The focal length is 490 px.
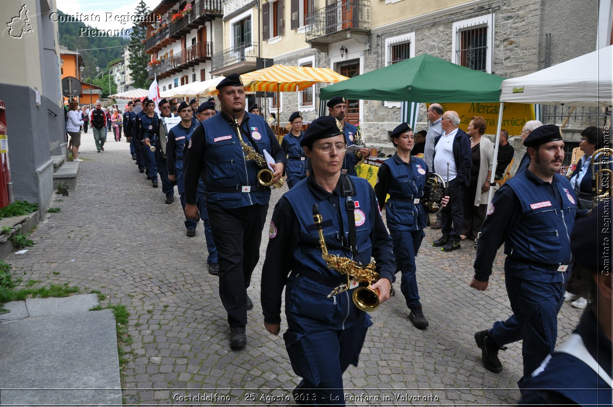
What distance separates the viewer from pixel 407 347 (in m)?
4.45

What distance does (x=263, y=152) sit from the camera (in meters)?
4.59

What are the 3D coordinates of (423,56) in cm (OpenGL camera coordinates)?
(233, 291, -967)

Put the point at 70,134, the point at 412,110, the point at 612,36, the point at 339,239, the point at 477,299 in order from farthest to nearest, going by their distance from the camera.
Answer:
the point at 70,134, the point at 412,110, the point at 612,36, the point at 477,299, the point at 339,239

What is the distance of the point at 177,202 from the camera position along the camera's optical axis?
35.7 ft

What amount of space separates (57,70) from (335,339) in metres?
16.4

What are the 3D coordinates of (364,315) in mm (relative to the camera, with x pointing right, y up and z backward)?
(344, -661, -2873)

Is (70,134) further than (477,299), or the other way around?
(70,134)

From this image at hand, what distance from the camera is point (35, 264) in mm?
5980

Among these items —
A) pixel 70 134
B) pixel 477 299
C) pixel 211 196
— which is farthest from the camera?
pixel 70 134

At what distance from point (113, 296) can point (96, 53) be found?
12.3 m

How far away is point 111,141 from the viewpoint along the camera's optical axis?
31.5 m

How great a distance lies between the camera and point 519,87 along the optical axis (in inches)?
288

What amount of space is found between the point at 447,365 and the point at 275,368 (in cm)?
146

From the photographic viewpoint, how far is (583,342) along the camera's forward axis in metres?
1.37

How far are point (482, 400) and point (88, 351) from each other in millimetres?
3048

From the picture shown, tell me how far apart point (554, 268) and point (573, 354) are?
2.32 meters

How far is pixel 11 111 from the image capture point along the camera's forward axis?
294 inches

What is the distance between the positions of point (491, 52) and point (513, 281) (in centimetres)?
1142

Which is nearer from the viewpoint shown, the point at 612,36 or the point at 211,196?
the point at 211,196

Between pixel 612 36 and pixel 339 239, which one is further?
pixel 612 36

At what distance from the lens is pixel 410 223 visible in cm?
509

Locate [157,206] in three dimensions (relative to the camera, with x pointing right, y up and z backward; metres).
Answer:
(-3.15, -0.06, -10.33)
